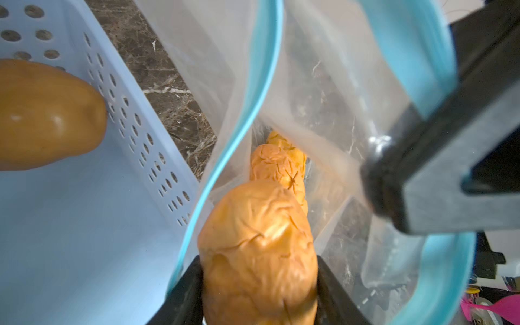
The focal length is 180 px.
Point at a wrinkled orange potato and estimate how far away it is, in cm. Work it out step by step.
Position in the image: (259, 247)
Edge pixels: (199, 252), (315, 252)
Apparent size = 315 - 199 = 116 px
Physical size ≈ 4.7 cm
Distance = focal length · physical size / apparent size = 180 · 4.7 / 116 = 7.3 cm
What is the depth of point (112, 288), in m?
0.139
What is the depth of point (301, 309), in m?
0.067
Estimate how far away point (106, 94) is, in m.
0.141
